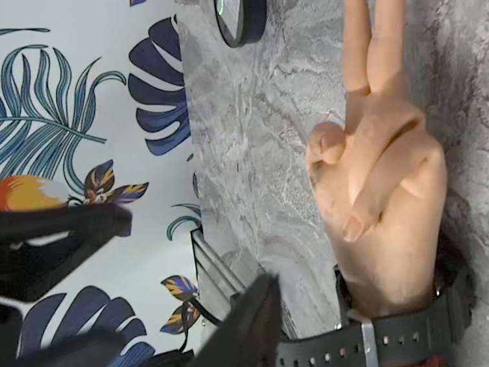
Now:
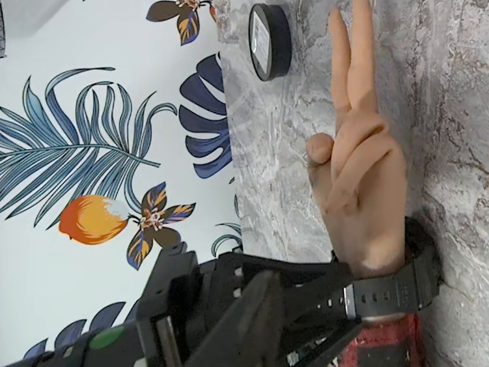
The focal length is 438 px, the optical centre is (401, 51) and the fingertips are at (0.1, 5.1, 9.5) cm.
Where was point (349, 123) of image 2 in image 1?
[374, 115]
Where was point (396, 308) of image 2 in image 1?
[427, 350]
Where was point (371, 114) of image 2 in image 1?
[401, 103]
